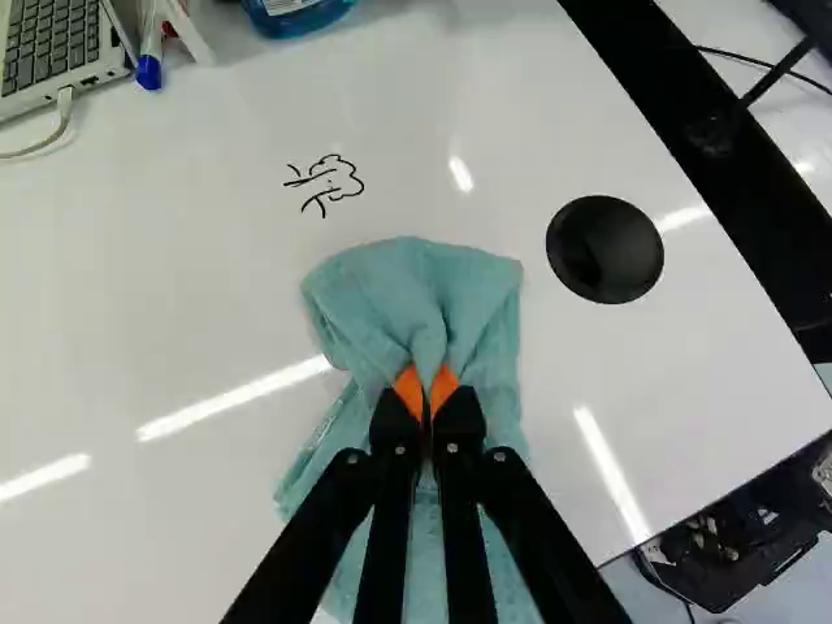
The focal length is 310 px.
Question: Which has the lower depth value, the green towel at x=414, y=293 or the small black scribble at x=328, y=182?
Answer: the green towel

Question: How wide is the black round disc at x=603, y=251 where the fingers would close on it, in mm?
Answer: 91 mm

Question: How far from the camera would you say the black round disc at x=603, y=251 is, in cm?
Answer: 23.8 cm

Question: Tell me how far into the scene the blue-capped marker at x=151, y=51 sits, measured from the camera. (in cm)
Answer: 27.3 cm

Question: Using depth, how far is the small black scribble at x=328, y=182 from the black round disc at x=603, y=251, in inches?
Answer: 8.9 in

